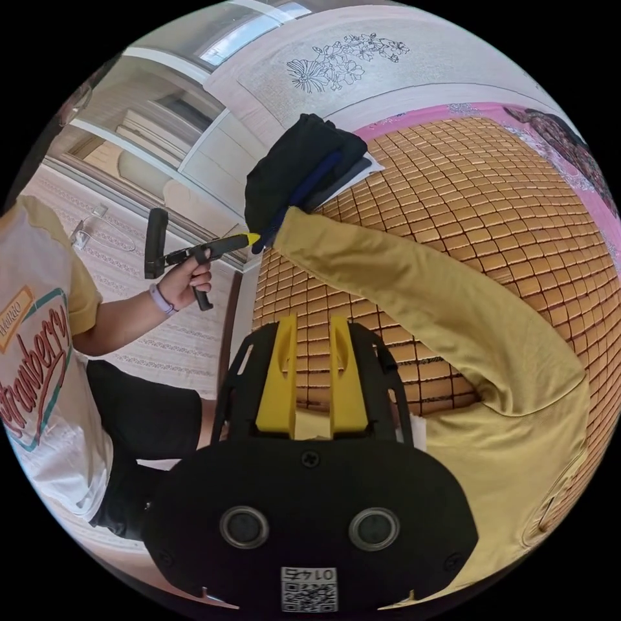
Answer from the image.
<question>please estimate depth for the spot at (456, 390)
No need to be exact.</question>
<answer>I'd say 12 cm.</answer>
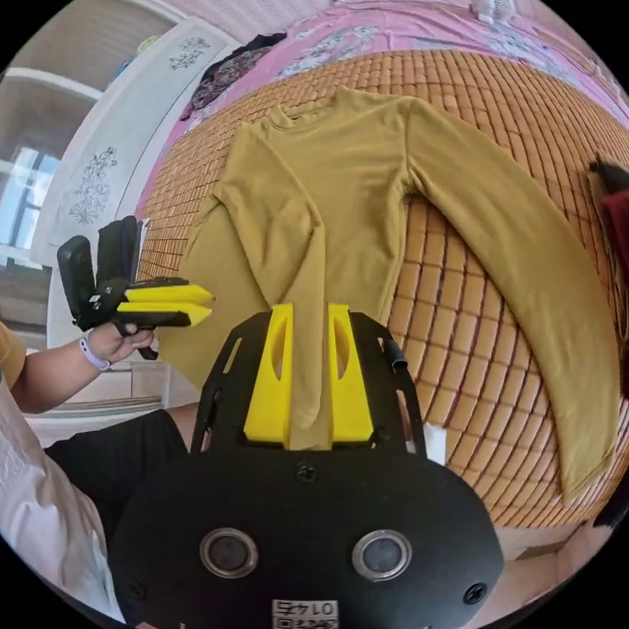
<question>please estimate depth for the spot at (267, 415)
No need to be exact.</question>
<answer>I'd say 6 cm.</answer>
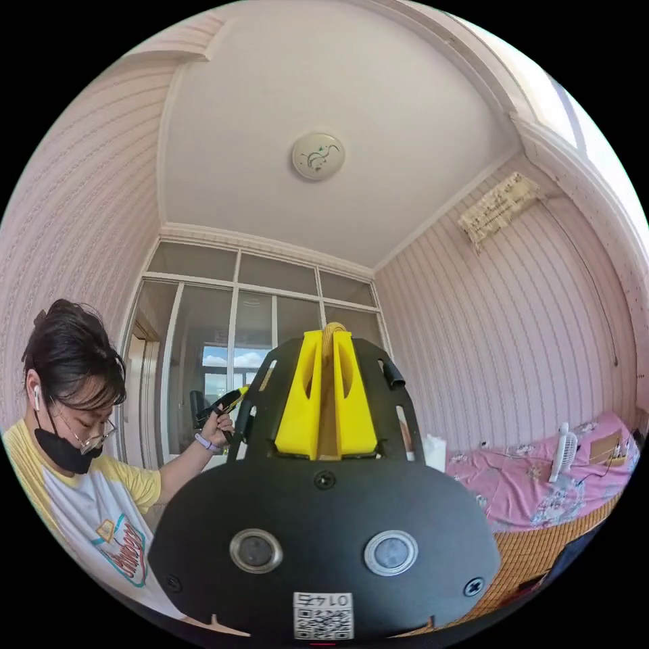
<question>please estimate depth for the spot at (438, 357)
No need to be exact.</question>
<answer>I'd say 188 cm.</answer>
